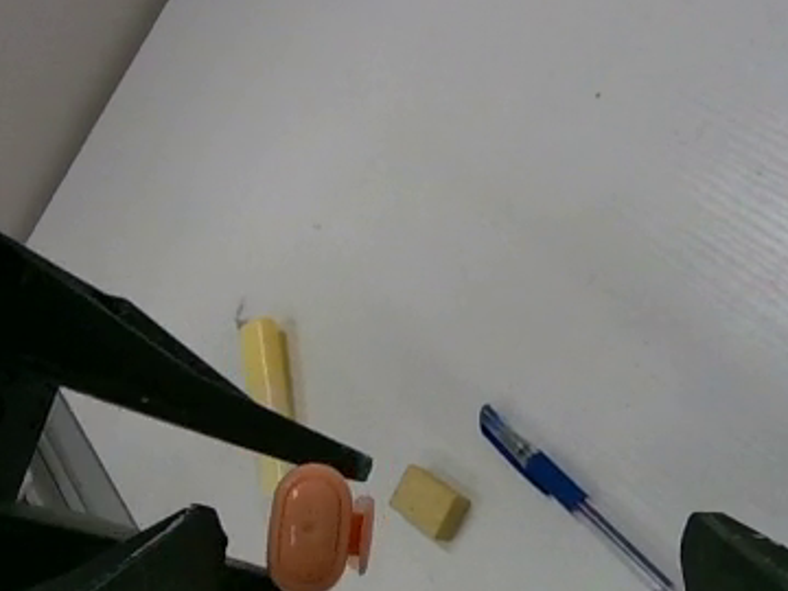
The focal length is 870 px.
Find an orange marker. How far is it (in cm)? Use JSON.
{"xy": [320, 526], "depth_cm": 15.9}
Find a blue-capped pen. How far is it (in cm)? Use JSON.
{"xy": [546, 476], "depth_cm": 35.8}
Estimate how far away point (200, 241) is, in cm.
55.3
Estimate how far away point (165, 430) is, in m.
0.530
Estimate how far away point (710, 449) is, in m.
0.328
